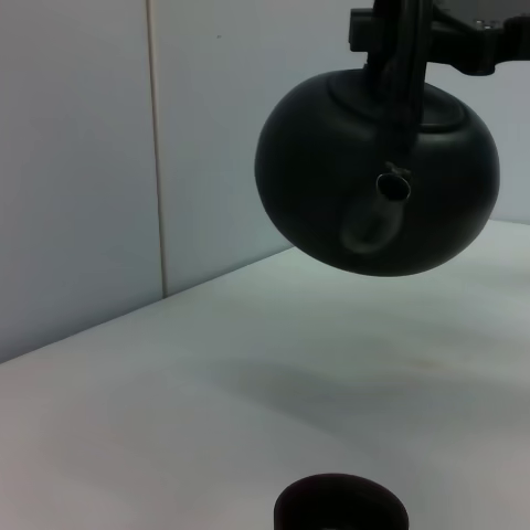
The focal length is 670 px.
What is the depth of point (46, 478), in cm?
33.1
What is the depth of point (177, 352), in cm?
46.5
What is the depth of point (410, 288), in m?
0.577
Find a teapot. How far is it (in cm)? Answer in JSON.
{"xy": [374, 178], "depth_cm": 29.4}
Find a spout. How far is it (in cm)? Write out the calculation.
Position in the image: (388, 198)
Edge pixels: (346, 247), (409, 184)
Apparent size = √((409 − 346)² + (247 − 184)²) = 89 px
Real size ≈ 4.0 cm
Distance = focal length × real size / apparent size = 670 × 4.0 / 89 = 30.1 cm
